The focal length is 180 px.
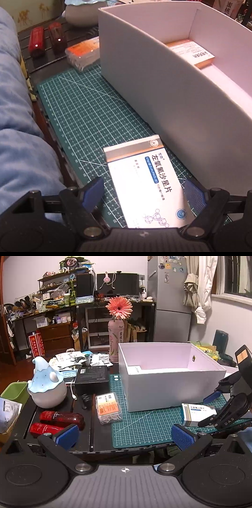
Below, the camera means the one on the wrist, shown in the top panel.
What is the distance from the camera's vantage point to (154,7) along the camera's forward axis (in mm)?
219

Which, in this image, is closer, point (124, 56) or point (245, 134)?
point (245, 134)

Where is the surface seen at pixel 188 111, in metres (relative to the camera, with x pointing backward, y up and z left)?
(-0.147, 0.013, -0.055)

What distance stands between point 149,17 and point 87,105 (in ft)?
0.53

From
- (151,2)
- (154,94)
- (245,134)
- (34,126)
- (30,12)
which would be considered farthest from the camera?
(30,12)

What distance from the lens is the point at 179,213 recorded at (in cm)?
14.5

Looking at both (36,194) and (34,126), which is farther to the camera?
(34,126)

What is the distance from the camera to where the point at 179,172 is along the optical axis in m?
0.19

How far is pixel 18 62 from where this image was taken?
0.40 m

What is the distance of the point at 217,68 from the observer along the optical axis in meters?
0.30

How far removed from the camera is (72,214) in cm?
6.4

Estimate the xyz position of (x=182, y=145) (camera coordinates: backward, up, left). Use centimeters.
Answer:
(-17.8, -2.0, -6.0)

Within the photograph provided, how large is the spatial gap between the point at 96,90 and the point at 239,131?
0.659 ft

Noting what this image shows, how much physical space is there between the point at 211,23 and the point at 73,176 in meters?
0.34

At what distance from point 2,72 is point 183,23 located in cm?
37.0

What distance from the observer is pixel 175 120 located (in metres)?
0.17

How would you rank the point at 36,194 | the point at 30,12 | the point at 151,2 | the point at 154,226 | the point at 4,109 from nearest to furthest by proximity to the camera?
the point at 36,194
the point at 154,226
the point at 151,2
the point at 4,109
the point at 30,12

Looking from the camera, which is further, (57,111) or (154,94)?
(57,111)

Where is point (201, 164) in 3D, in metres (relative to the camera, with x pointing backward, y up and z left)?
(-0.164, -0.038, -0.077)

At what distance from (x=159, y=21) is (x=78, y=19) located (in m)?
0.20

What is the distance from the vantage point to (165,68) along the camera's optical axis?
5.68 inches

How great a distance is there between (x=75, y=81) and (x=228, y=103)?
8.90 inches

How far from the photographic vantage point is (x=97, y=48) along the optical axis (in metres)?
0.27
